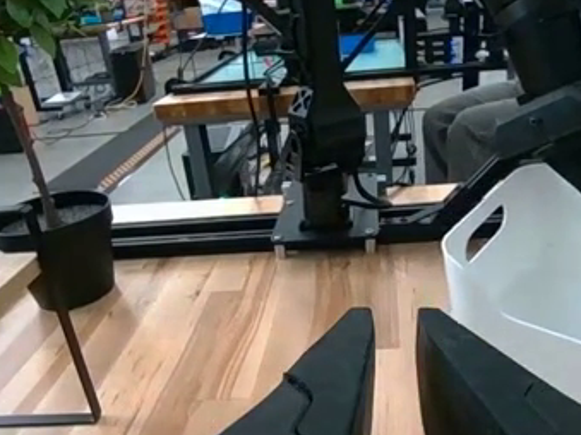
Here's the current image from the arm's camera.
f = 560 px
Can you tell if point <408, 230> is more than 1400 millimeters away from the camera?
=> No
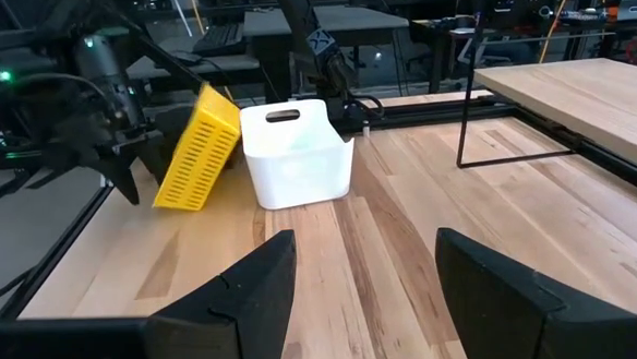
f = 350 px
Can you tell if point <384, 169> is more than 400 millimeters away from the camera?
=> Yes
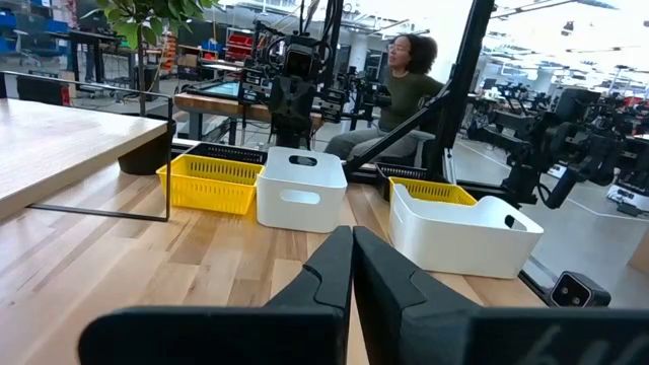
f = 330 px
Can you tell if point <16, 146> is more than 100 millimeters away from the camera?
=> Yes
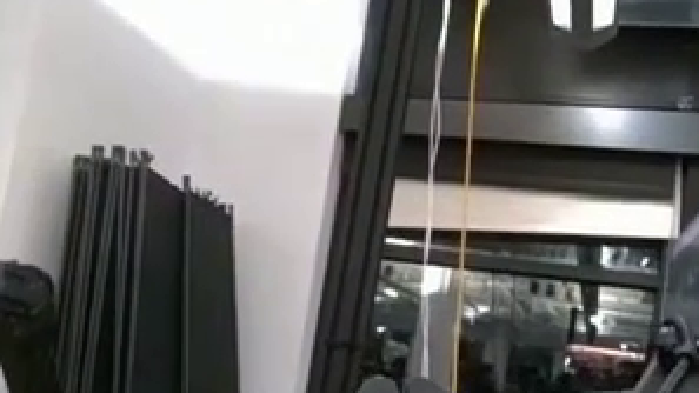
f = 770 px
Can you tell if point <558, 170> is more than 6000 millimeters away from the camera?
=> No
